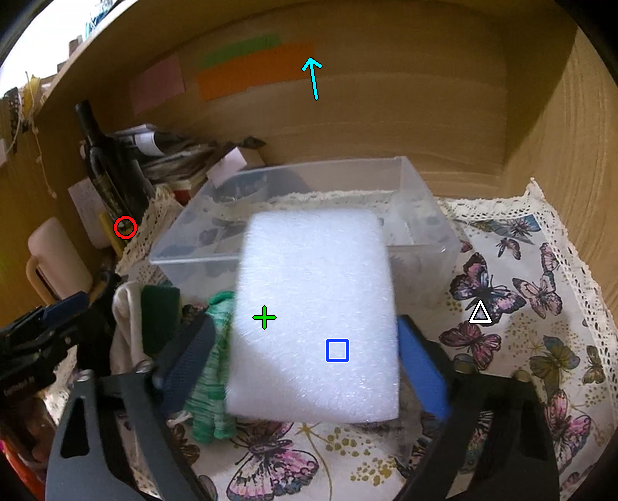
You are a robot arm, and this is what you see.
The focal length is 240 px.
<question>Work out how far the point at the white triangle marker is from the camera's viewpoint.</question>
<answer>Close to 17.0 centimetres.</answer>
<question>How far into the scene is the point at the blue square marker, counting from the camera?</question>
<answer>Approximately 9.4 centimetres.</answer>
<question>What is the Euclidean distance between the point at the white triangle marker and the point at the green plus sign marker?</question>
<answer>Close to 19.2 centimetres.</answer>
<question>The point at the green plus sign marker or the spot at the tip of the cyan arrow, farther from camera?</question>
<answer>The spot at the tip of the cyan arrow, it's more distant.</answer>
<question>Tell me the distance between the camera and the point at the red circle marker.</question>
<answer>The camera is 29.4 centimetres from the point at the red circle marker.</answer>
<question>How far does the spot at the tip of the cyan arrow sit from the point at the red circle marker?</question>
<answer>Roughly 38.0 centimetres.</answer>
